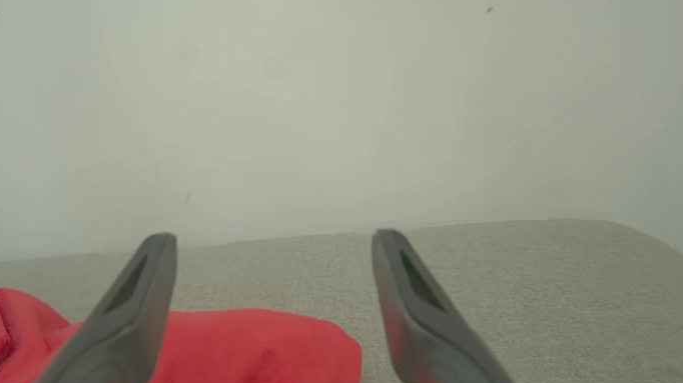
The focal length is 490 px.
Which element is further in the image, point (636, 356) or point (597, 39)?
point (597, 39)

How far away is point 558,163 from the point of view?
0.649 metres

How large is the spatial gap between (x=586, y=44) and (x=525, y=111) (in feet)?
0.319

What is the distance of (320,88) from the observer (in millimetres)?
598

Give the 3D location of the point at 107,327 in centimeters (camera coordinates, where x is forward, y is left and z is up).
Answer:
(7.5, 3.9, -2.2)

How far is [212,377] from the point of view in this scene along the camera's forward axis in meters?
0.218

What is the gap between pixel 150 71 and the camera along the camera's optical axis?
22.57 inches

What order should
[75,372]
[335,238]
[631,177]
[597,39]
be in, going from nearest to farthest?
[75,372] < [335,238] < [597,39] < [631,177]

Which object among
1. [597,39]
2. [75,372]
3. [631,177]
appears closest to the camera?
[75,372]

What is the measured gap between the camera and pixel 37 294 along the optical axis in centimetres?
39.0

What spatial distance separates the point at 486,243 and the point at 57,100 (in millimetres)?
519

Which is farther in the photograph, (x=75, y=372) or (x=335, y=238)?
(x=335, y=238)

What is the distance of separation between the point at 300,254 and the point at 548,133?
36.8 cm

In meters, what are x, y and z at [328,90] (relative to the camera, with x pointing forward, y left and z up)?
(0.599, 0.016, 0.121)

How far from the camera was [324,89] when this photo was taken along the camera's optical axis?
1.963 feet

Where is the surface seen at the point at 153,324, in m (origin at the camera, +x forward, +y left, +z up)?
(0.085, 0.035, -0.024)

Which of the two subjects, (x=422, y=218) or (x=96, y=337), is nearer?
(x=96, y=337)

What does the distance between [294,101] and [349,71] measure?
7.3 cm

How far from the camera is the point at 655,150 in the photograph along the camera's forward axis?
651mm

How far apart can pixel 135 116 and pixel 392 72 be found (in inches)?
12.44

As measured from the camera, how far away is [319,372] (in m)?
0.241

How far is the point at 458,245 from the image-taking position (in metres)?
0.463

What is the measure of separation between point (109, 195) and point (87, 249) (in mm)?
89
